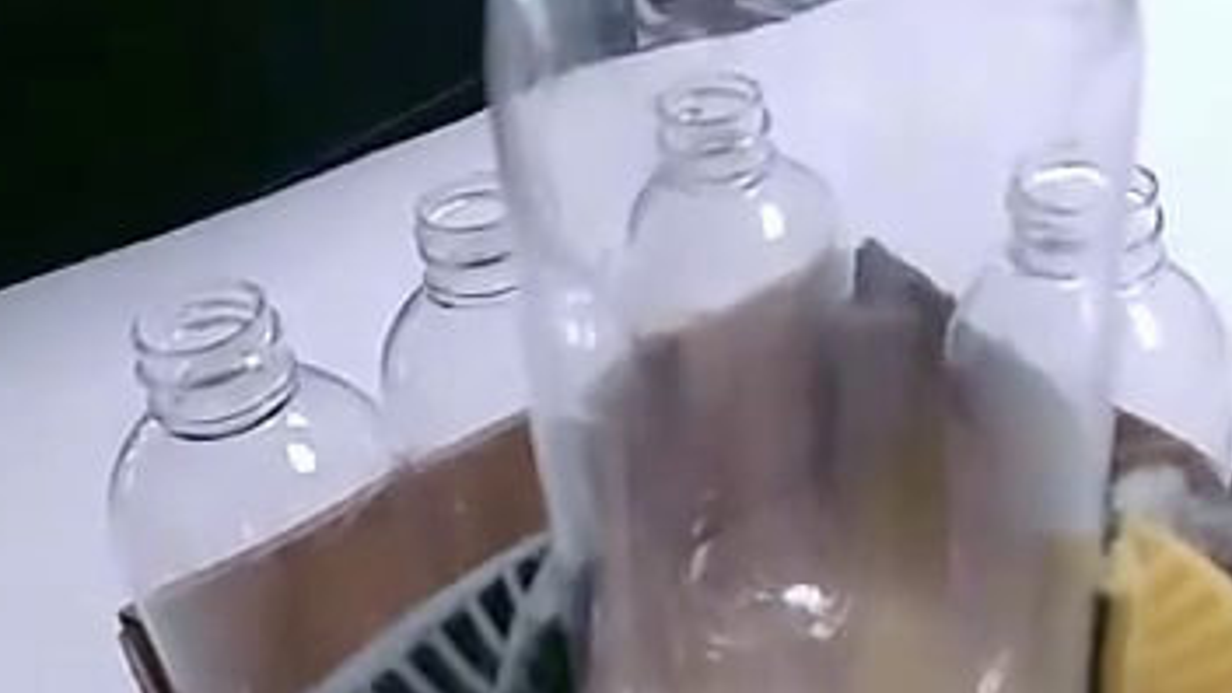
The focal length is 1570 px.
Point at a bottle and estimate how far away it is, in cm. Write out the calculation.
Position in the image: (253, 449)
Endpoints: (111, 492), (333, 524)
Size in pixels = √((333 - 111)² + (524 - 492)²) = 224 px
Physical size ≈ 3.1 cm
Distance = focal length × physical size / size in pixels = 1570 × 3.1 / 224 = 21.7 cm
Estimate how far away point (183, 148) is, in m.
0.616
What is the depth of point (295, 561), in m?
0.227
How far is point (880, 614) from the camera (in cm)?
12.0
